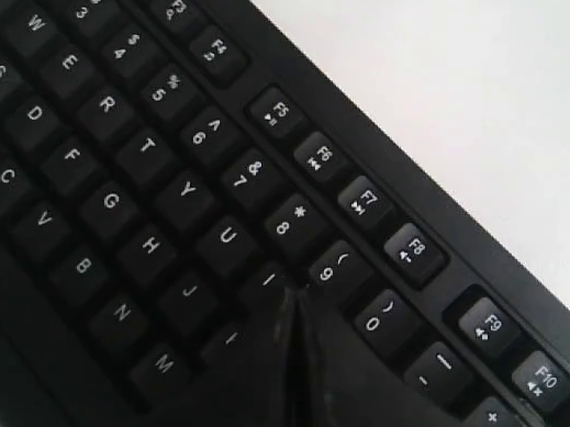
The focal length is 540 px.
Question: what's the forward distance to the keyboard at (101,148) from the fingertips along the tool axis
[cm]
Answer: about 6.3 centimeters

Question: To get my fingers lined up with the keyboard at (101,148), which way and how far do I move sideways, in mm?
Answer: left by 58 millimeters

